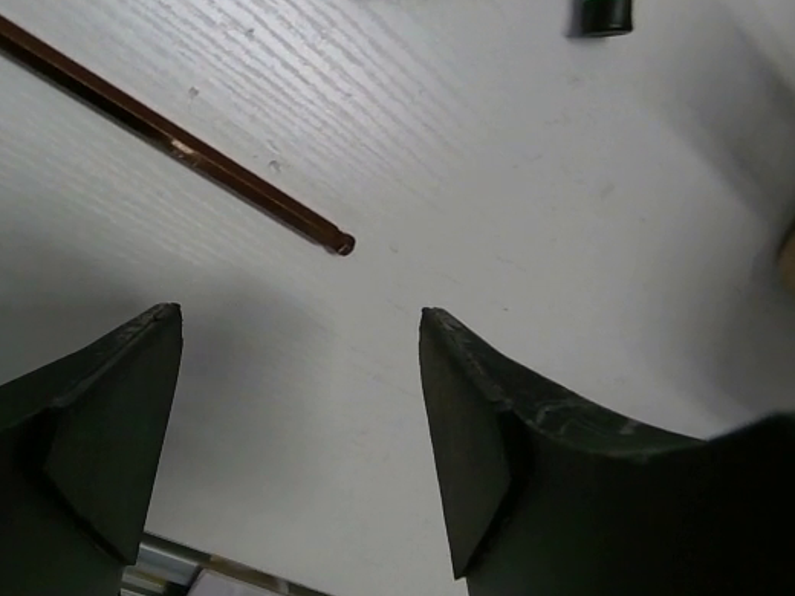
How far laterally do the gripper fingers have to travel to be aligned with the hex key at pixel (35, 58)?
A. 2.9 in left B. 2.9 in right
A

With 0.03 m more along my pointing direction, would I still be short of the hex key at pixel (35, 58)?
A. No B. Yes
B

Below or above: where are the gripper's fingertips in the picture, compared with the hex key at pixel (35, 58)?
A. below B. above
A

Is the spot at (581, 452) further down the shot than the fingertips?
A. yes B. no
A

